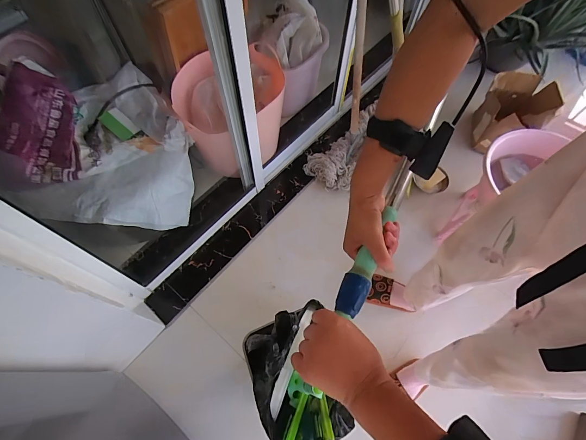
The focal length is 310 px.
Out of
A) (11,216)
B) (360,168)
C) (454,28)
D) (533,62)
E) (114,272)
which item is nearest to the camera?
(454,28)

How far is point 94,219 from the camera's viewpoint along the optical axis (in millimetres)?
929

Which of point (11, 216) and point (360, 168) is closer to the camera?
point (360, 168)

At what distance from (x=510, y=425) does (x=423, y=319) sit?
0.42 metres

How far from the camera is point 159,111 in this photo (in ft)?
3.42

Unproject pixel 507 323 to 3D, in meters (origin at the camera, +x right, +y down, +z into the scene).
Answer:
(0.413, 0.198, 0.605)

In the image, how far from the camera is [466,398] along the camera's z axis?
1.14 metres

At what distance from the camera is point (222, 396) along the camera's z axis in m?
1.02

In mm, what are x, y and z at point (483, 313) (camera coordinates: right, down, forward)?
(676, 330, 1113)

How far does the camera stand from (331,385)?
1.066ft

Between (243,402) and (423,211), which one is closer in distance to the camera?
(243,402)

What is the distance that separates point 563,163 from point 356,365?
43.7 centimetres

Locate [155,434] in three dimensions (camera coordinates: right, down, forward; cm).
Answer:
(-37.3, 58.0, 85.1)

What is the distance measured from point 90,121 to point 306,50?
0.86m

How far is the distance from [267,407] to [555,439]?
3.183 ft

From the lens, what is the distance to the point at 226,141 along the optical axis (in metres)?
1.05

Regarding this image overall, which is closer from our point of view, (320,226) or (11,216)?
(11,216)

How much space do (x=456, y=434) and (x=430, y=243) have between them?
107.1 centimetres

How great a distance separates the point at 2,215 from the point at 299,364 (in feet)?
1.96

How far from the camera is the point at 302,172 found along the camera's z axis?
1.33 m

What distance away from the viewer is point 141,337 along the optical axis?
3.332 feet

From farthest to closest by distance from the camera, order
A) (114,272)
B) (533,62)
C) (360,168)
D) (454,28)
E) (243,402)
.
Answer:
(533,62), (243,402), (114,272), (360,168), (454,28)

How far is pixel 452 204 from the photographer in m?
1.32
